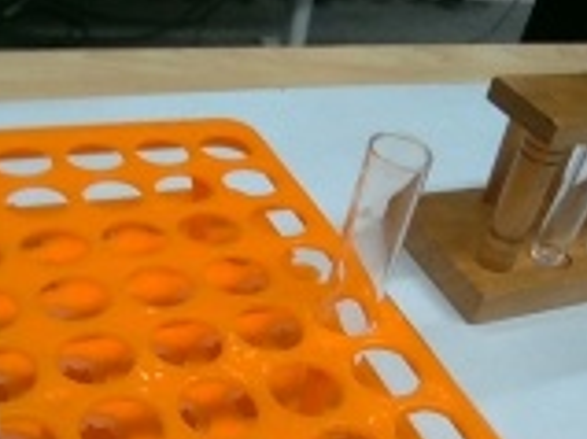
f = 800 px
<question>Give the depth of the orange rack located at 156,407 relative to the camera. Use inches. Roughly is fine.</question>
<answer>Looks like 7 in.</answer>
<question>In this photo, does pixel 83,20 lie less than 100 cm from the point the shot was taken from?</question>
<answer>no</answer>
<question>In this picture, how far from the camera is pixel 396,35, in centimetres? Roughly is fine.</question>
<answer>235 cm from the camera.</answer>
